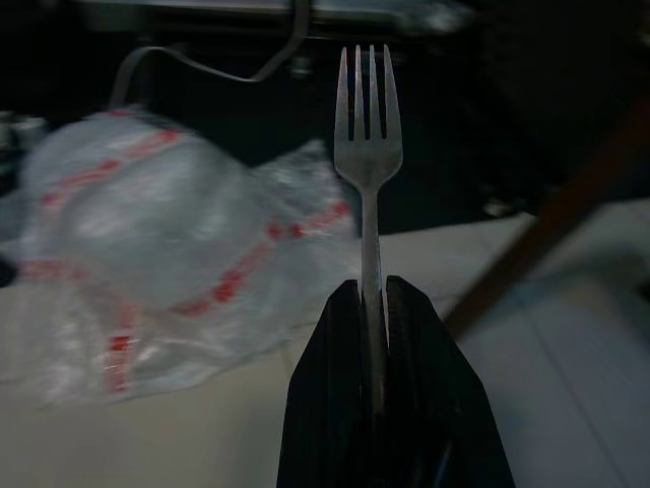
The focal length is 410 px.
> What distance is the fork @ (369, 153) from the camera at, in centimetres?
12.7 cm
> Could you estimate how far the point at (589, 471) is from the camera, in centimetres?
75.5 cm
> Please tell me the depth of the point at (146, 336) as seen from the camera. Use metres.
0.712 m
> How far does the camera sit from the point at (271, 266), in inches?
28.8 in
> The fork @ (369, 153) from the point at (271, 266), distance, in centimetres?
61.9 cm
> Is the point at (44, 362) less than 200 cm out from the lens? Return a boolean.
True
